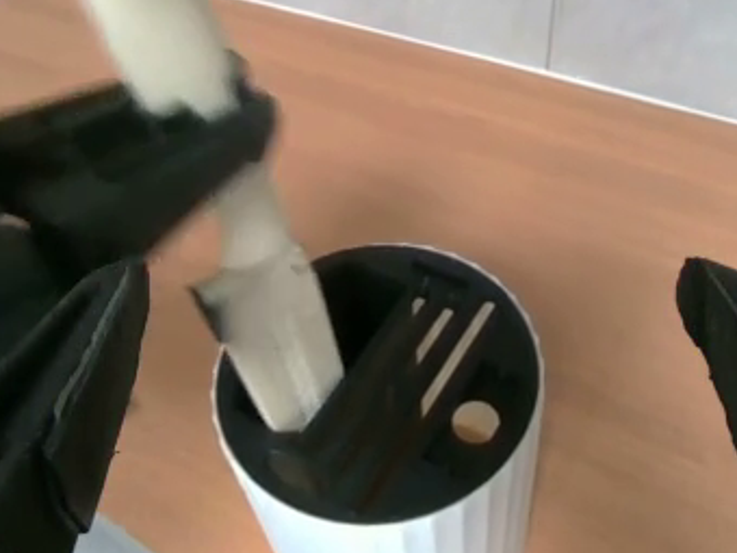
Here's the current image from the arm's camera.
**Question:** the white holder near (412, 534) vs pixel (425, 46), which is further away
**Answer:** pixel (425, 46)

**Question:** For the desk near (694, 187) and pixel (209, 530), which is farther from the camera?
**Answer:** desk near (694, 187)

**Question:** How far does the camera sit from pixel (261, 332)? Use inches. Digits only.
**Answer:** 10.9

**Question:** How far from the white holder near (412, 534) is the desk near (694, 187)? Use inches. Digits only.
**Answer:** 19.5

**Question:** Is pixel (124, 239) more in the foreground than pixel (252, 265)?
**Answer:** yep

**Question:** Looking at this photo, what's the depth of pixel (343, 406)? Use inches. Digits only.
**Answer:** 12.4

